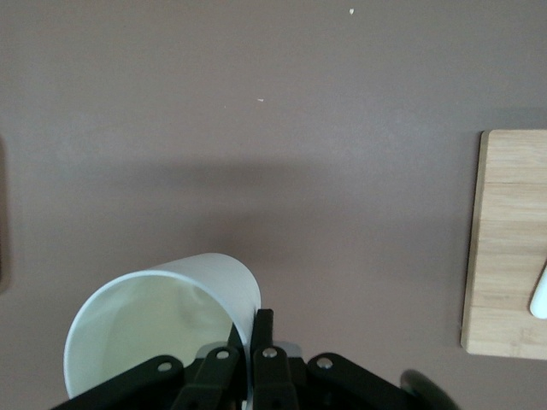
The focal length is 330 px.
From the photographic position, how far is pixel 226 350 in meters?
0.12

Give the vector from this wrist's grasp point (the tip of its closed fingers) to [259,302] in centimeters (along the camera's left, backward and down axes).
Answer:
(-0.1, -3.2, -0.3)

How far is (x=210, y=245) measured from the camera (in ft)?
1.26

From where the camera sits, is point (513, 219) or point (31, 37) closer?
point (513, 219)

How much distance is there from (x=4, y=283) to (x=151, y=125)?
0.28m

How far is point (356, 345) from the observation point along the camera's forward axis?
0.38 metres

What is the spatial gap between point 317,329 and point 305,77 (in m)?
0.28

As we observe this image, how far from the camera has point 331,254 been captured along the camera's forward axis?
371mm

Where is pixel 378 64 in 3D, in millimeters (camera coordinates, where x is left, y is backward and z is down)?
(-105, -338, -146)

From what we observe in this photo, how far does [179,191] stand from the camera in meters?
0.38

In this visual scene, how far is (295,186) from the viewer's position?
36.5 cm

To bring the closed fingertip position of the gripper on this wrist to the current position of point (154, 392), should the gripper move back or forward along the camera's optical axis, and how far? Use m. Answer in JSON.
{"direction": "back", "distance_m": 0.063}

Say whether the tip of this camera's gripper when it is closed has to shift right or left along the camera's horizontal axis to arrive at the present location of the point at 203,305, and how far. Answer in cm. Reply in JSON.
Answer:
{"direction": "left", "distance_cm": 3.5}

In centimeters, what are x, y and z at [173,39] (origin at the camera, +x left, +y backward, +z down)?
(11.0, -35.5, -18.0)

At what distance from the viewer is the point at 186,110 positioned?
36.5 centimetres

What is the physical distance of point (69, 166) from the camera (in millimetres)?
388

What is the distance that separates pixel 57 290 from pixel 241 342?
0.39m

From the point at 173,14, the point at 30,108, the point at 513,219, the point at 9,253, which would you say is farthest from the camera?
the point at 9,253

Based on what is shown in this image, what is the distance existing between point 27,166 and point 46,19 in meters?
0.17

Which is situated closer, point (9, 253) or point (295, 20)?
point (295, 20)

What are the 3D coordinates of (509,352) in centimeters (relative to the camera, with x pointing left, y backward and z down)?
(-25.1, -35.0, 15.6)

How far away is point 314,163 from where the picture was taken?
359 mm

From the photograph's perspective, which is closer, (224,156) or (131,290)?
(131,290)

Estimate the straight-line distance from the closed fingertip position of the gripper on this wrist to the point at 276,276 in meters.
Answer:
0.22

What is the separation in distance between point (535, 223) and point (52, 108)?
53.8 cm

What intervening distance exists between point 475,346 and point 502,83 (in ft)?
0.91

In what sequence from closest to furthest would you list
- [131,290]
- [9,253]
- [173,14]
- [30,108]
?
1. [131,290]
2. [173,14]
3. [30,108]
4. [9,253]
